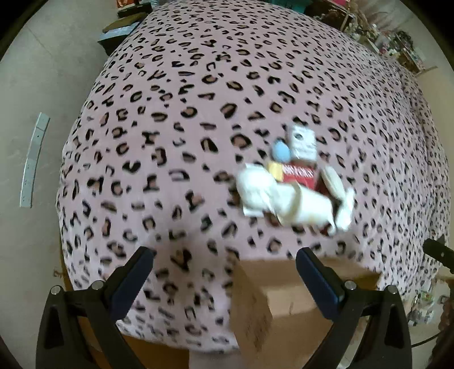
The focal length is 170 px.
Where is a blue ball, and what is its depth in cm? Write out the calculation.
Position in the image: (281, 151)
Endpoints: (271, 151), (290, 151)
Apparent span = 290 - 271 = 19 px
Actual span ≈ 3.5 cm
Depth = focal length · actual span / apparent span = 170 · 3.5 / 19 = 31.3 cm
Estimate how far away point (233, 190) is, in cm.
30.0
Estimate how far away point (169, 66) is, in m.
0.31
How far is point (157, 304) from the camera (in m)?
0.26
